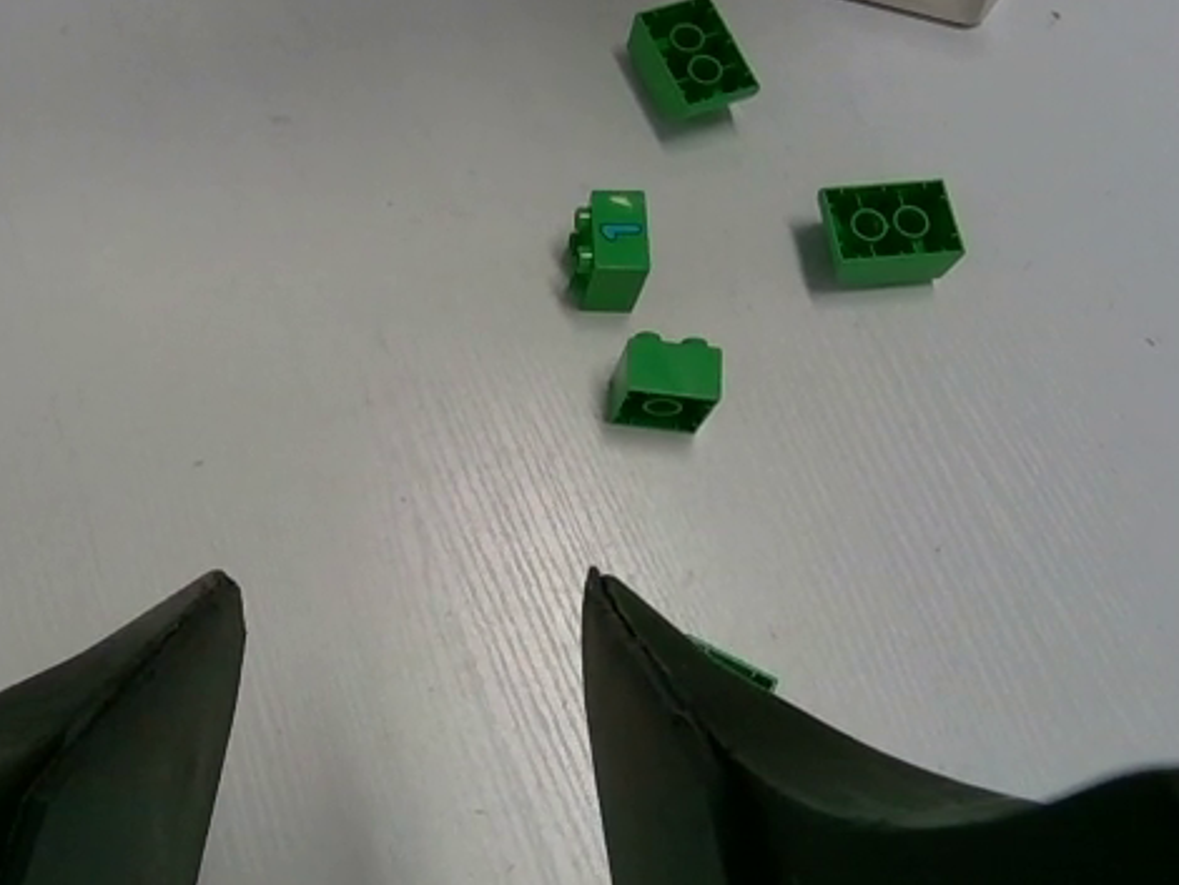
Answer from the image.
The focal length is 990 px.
**Question:** Does a push to the right in the image carry the dark green lego @ (610, 254) toward or away from the green brick @ (889, 234)?
**Answer:** toward

**Question:** Starting your eye at the dark green lego @ (610, 254) in the image and moving it to the green brick @ (889, 234), does your gaze move right or left?
**Answer:** right

